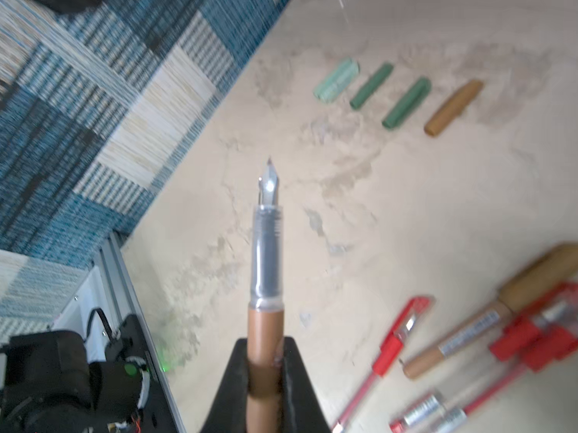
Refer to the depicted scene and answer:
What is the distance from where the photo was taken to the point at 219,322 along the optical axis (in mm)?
307

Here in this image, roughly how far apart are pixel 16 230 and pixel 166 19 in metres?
0.438

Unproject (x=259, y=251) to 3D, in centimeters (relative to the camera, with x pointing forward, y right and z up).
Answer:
(8.0, -0.9, -1.0)

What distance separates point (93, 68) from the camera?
392mm

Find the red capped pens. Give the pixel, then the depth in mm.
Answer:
[555,316], 180 mm

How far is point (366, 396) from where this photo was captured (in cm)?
21.3

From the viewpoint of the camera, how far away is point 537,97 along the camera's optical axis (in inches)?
9.18

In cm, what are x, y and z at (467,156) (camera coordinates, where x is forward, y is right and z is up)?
(24.3, 15.4, 5.0)

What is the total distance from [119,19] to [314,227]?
0.443 metres

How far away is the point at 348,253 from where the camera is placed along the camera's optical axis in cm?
26.3

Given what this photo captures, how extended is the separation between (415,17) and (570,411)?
14.53 inches

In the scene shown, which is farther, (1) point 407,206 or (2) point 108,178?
(2) point 108,178

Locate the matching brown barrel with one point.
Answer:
(265,328)

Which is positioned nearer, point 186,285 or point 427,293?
point 427,293

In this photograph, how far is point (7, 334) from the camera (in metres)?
0.474

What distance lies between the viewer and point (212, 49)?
19.73 inches

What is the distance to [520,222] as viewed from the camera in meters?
0.210

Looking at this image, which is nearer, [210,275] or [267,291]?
[267,291]

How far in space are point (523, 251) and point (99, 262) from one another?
2.082 feet
